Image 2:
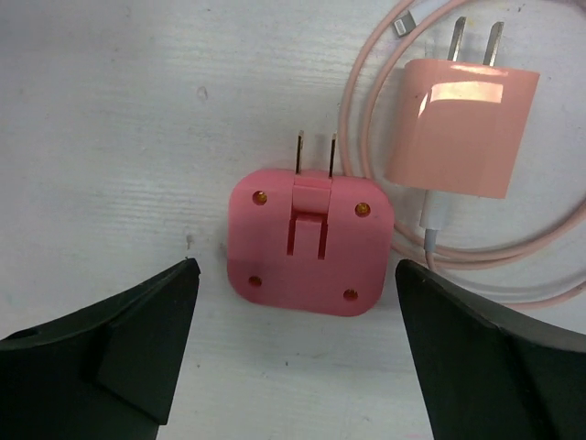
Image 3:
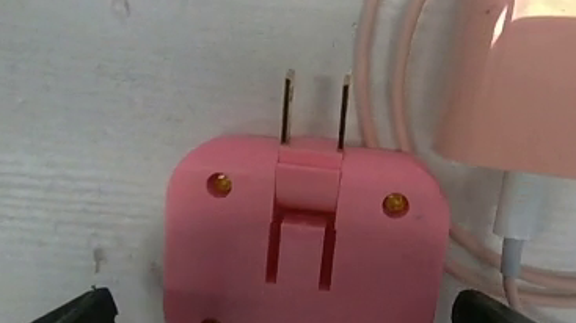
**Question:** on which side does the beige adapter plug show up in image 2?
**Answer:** right

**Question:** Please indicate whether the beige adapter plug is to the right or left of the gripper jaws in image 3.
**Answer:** right

